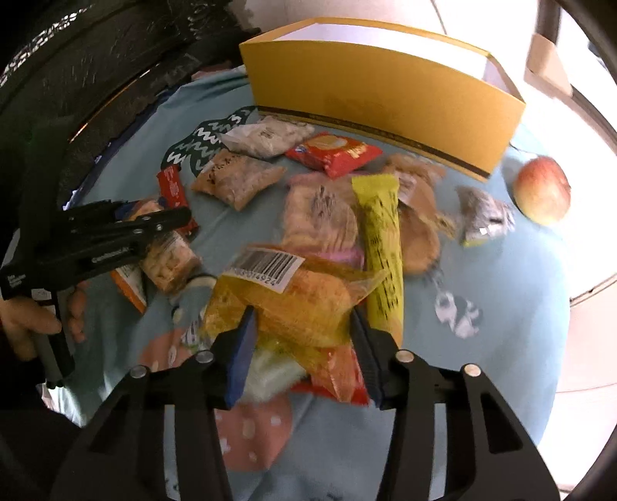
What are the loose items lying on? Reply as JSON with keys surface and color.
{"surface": "printed cloth", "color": "blue-grey"}
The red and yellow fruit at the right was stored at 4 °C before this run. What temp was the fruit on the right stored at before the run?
It was stored at 4 °C.
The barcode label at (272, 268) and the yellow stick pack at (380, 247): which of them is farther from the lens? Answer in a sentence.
Between the yellow stick pack at (380, 247) and the barcode label at (272, 268), the one that lies farther from the camera is the yellow stick pack.
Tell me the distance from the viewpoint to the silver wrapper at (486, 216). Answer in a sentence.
In camera coordinates, the silver wrapper at (486, 216) has a depth of 164 mm.
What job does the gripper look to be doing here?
It seems to be picking up packaged snacks, possibly to put them in a box.
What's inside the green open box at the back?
The box at the back is yellow, not green, and its contents can't be seen from here.
